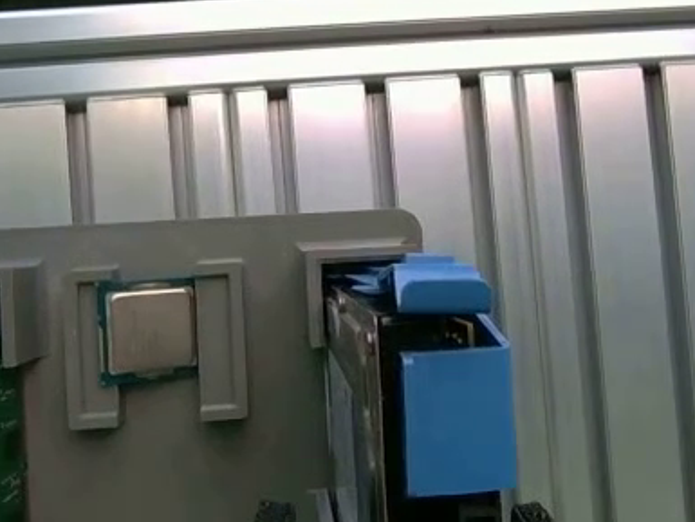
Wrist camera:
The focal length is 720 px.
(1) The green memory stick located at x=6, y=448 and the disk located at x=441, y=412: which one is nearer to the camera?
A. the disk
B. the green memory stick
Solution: A
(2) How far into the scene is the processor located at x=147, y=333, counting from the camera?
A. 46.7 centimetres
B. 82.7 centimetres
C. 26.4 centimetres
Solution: C
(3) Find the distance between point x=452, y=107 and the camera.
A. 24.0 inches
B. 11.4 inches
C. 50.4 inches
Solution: B
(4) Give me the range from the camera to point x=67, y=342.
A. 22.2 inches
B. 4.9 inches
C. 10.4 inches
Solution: C
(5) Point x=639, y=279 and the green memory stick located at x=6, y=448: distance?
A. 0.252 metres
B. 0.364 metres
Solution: A
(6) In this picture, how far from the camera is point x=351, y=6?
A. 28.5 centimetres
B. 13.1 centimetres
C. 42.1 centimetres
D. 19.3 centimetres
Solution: A
